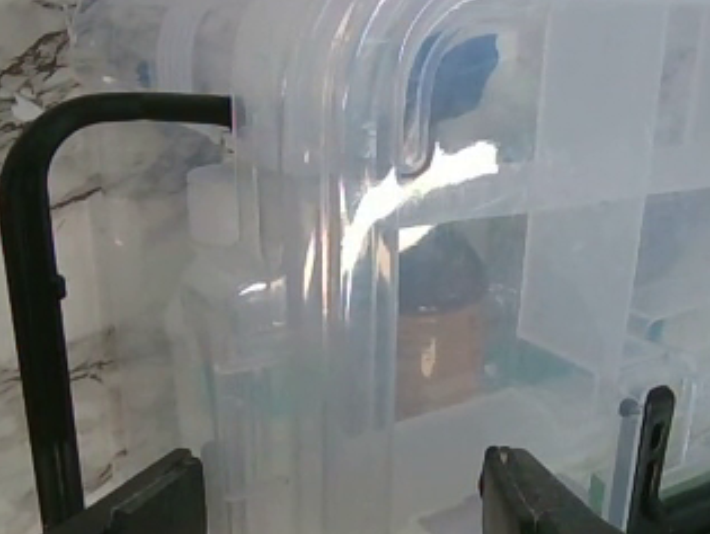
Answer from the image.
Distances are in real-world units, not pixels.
Please compute the straight-line distance between the point at (431, 267) and the point at (258, 107). Approximately 3.2 cm
Quick one: depth of the point at (3, 463)? Approximately 23.7 cm
Checking: how far is the point at (118, 505) from my camera right now? Approximately 11.1 cm
I'd like the distance from the camera to the point at (661, 149). Approximately 14.9 cm
Depth comparison between the point at (165, 221) and the point at (544, 143): which is farther? The point at (165, 221)
Range to the point at (431, 267)? Approximately 12.6 cm
How far back from the lens is the point at (258, 107)? Approximately 11.9 cm
